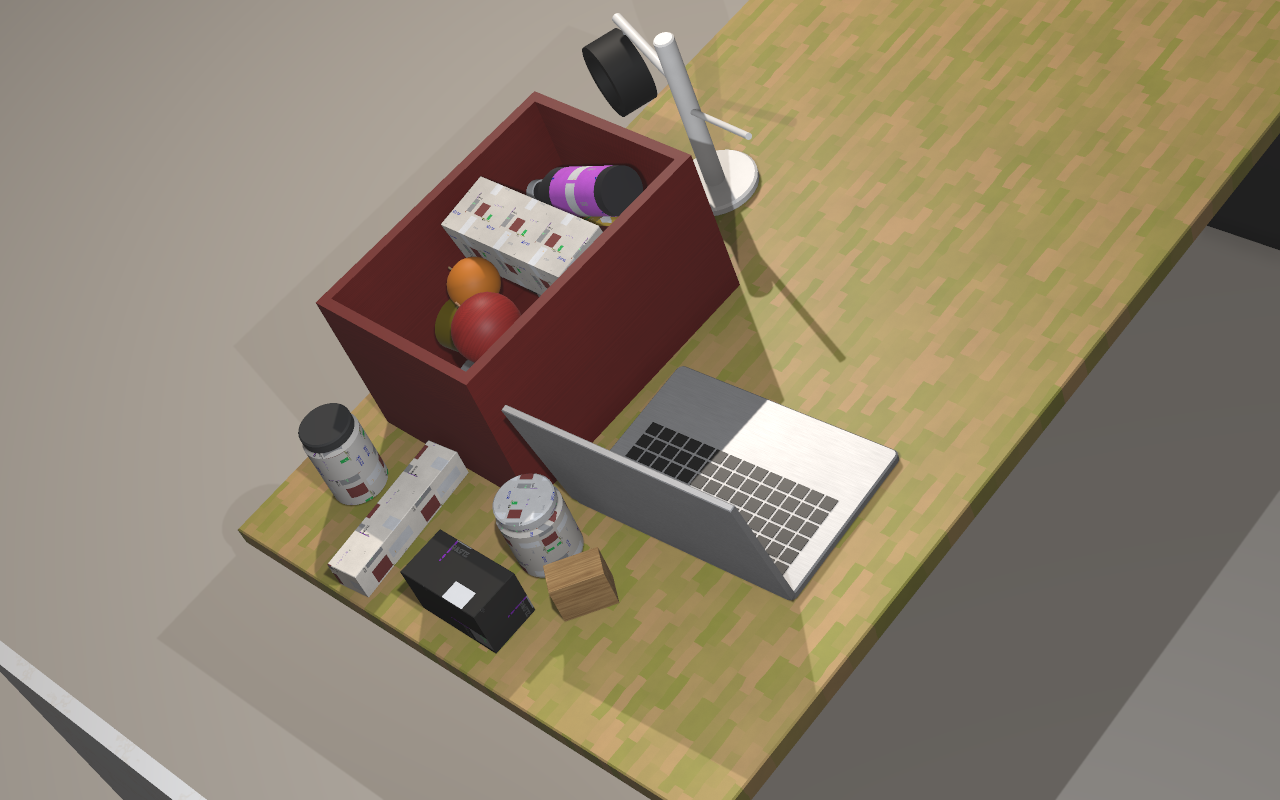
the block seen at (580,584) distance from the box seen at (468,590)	0.12 m
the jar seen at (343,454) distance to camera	2.39 m
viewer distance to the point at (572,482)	2.29 m
